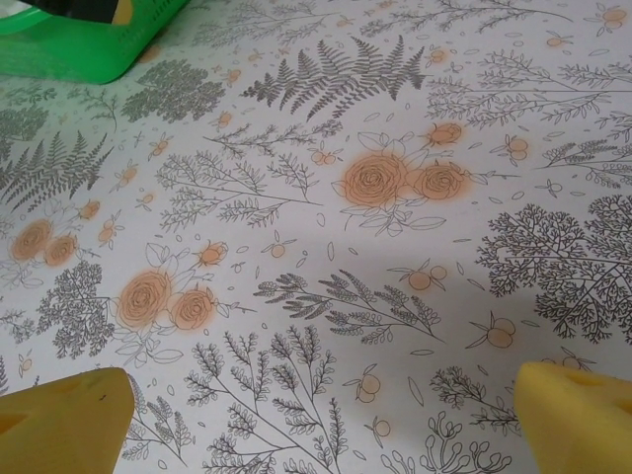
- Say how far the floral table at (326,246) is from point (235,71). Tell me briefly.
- 22.1 cm
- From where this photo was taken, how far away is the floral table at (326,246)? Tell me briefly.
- About 23.7 cm.
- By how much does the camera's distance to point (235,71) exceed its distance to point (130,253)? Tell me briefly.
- Point (235,71) sits 8.1 cm further back.
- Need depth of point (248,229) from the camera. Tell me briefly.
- Point (248,229) sits about 26.1 cm away.
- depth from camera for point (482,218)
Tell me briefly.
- Point (482,218) sits about 21.7 cm away.
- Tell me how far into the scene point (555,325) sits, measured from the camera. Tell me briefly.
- I'd estimate 17.9 cm.
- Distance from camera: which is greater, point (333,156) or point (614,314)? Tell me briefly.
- Point (333,156) is more distant.
